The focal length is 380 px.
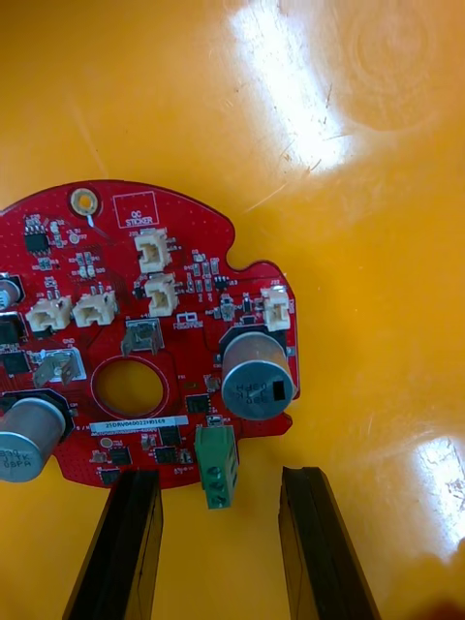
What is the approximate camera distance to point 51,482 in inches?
4.66

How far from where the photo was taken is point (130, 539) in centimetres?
7.8

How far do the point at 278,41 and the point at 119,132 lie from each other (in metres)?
0.045

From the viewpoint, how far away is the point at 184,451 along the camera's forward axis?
0.363 ft

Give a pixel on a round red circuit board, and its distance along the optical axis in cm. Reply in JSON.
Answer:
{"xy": [145, 339], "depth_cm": 9.5}

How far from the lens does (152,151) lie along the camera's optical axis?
0.097m

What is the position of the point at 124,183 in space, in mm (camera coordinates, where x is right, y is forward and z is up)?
(-22, 84, 26)

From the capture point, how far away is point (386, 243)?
101 mm

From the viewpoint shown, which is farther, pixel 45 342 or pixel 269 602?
pixel 269 602

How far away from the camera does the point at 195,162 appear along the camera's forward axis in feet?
0.321

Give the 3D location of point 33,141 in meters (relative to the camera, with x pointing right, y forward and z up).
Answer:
(-0.049, 0.098, 0.041)

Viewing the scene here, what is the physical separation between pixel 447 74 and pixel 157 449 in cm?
12.5

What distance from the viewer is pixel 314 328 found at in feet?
0.349

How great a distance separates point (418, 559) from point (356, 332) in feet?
0.265

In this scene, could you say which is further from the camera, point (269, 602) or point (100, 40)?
point (269, 602)

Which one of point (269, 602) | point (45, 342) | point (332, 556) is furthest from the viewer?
point (269, 602)

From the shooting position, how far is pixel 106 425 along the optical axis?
0.108 meters

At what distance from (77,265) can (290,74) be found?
70 millimetres
